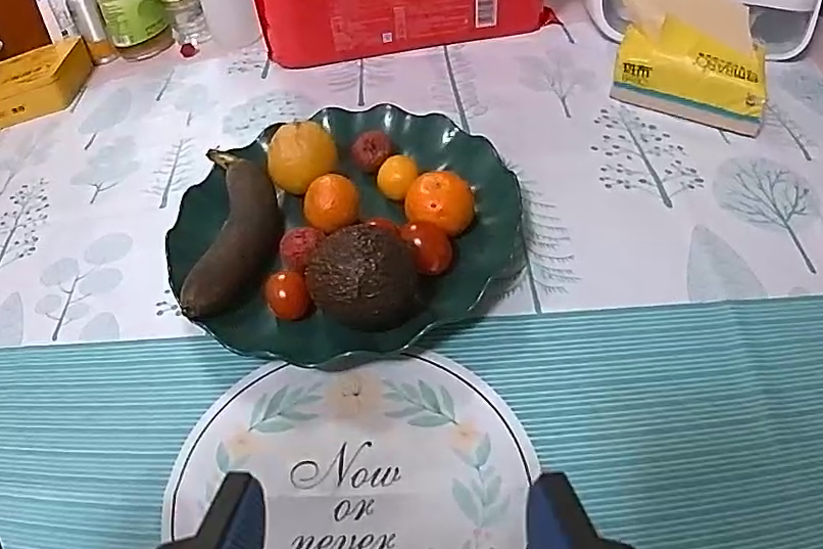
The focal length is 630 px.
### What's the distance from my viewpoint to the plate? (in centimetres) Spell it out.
Thirty-eight centimetres.

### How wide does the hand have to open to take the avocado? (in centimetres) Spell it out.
Six centimetres.

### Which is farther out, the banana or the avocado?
The banana.

